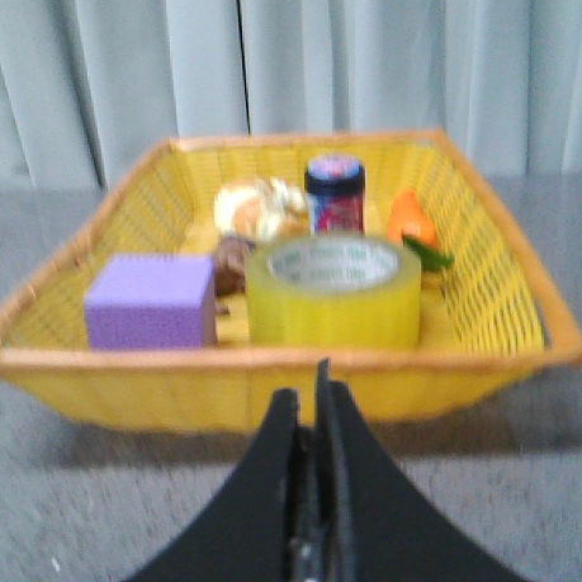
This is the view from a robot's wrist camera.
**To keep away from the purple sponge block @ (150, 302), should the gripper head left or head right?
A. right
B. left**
A.

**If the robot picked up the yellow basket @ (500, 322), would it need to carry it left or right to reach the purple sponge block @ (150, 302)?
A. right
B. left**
B.

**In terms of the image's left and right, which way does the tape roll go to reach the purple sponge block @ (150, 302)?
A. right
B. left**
B.

